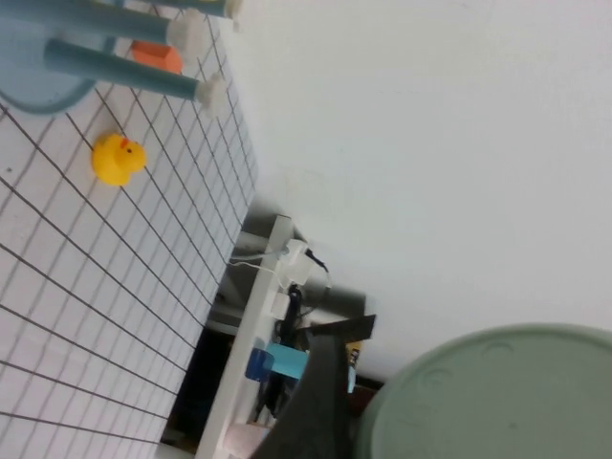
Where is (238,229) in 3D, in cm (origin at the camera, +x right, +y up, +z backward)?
(-12.1, 0.9, -100.7)

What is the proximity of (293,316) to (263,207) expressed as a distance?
311 mm

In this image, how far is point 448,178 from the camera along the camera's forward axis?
0.862 meters

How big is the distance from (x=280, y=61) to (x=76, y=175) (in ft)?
1.144

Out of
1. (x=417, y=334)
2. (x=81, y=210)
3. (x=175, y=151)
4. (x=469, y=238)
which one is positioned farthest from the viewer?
(x=417, y=334)

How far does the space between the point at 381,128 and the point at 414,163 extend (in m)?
0.083

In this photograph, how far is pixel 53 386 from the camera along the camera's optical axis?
1.765 feet

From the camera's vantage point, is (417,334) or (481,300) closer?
(481,300)

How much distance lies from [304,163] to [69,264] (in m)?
0.515

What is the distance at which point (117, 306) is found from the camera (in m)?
0.626

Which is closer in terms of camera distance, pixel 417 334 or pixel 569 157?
pixel 569 157

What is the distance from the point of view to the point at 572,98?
0.645 metres

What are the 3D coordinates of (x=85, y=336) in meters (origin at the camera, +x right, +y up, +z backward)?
(-0.218, -0.099, -0.573)

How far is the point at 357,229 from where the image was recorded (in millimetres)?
1121

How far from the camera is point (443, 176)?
0.863 m

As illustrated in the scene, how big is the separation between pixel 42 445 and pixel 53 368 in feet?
0.251

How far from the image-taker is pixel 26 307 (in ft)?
1.546

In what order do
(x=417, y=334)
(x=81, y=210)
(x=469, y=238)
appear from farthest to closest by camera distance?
(x=417, y=334) > (x=469, y=238) > (x=81, y=210)

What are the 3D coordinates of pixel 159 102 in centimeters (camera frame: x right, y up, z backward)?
(-15.6, 13.9, -61.1)

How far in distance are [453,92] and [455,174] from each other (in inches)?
6.89

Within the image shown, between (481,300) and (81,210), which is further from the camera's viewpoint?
(481,300)

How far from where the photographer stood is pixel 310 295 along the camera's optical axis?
1564mm

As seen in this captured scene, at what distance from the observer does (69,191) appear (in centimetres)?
49.3
